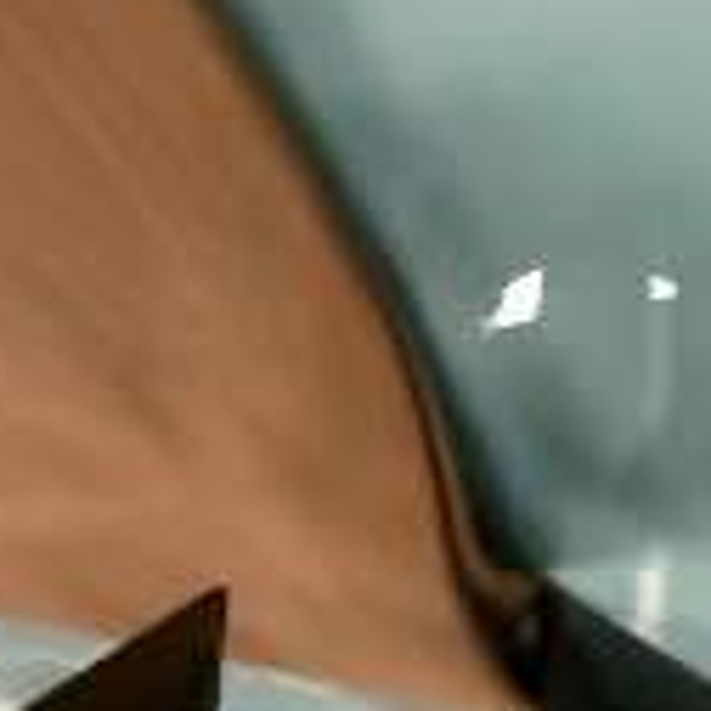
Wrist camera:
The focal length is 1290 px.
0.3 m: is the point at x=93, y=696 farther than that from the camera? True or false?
false
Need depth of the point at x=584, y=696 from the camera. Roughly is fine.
0.17 m
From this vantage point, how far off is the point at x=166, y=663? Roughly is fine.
0.16 m
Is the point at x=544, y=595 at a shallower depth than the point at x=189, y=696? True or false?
false
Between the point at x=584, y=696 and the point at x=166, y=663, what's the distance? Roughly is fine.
0.05 m
